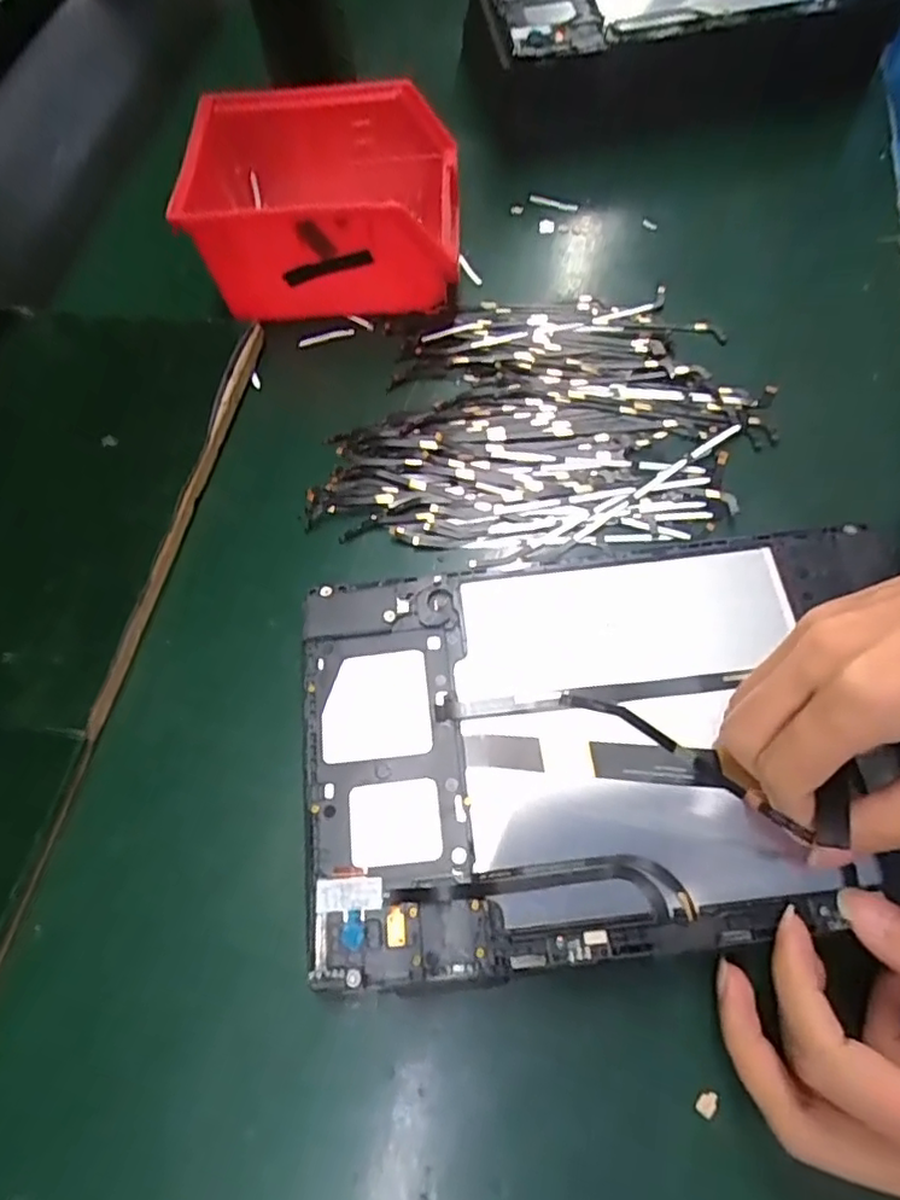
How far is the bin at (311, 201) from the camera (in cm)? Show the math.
Endpoints: (166, 208), (459, 208)
Physical span ≈ 16.2 cm
Span in the image = 459 − 166 = 293 px
Focal length ≈ 670 px
Distance = focal length × physical span / span in the image = 670 × 16.2 / 293 = 37.0 cm
